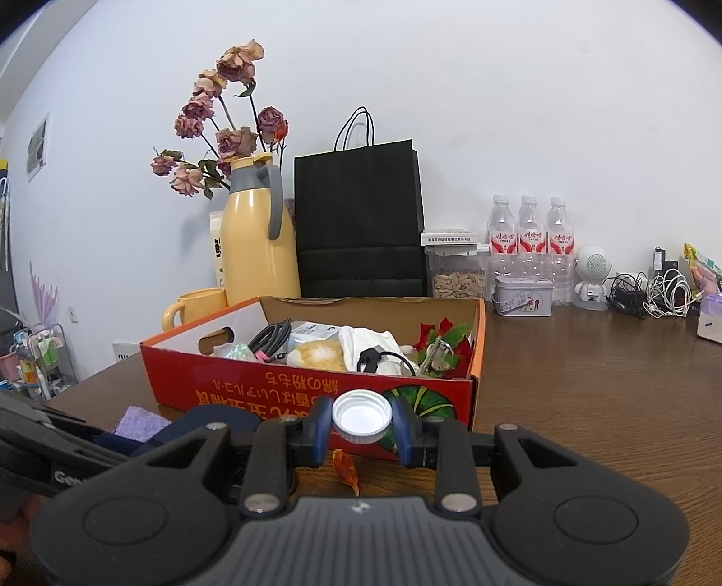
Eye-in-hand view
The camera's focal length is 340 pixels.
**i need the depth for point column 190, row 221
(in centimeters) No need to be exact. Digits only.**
85

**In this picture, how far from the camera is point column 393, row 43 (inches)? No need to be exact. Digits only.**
23

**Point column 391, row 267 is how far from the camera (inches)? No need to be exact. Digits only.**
25

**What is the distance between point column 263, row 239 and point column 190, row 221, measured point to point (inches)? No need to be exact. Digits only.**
19

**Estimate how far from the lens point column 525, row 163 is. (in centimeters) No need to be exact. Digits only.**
60

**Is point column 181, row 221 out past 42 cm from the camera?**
yes

